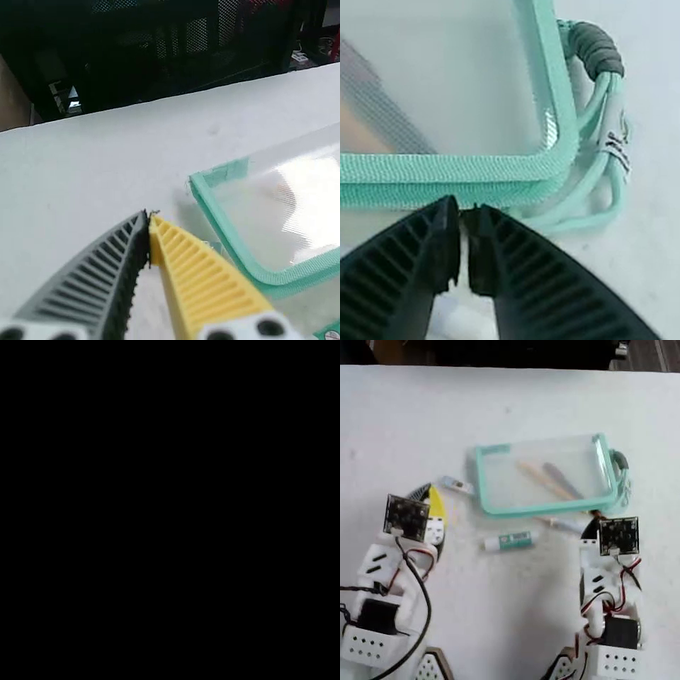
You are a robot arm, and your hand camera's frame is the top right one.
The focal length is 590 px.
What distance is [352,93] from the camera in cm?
24.0

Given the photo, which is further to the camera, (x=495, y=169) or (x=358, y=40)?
(x=358, y=40)

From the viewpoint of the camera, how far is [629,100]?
0.894 feet

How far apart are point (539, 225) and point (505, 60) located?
0.291ft

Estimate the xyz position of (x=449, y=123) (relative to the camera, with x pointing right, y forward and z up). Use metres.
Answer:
(-0.025, 0.242, 0.019)

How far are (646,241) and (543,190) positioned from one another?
49mm

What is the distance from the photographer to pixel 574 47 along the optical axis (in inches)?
10.40

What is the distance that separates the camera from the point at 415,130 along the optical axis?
23.7cm

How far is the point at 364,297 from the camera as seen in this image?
0.103 metres

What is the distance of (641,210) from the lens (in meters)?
0.238

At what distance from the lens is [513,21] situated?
11.29 inches

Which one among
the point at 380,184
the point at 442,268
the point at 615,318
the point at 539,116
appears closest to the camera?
the point at 615,318

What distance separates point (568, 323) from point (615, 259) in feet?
0.425

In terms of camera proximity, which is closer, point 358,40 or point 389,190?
point 389,190

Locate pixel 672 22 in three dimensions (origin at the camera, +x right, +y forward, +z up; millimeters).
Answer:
(87, 312, 78)

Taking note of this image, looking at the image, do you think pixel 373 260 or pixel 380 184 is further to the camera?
pixel 380 184

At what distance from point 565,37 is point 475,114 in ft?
0.201

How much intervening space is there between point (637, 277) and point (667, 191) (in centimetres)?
4.4

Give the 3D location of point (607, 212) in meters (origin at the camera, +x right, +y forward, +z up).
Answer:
(0.037, 0.229, -0.016)

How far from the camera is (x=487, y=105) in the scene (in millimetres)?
252

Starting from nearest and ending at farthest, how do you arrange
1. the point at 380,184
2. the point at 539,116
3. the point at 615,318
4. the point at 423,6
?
the point at 615,318 → the point at 380,184 → the point at 539,116 → the point at 423,6

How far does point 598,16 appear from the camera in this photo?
30.3cm

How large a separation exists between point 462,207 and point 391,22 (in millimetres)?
114
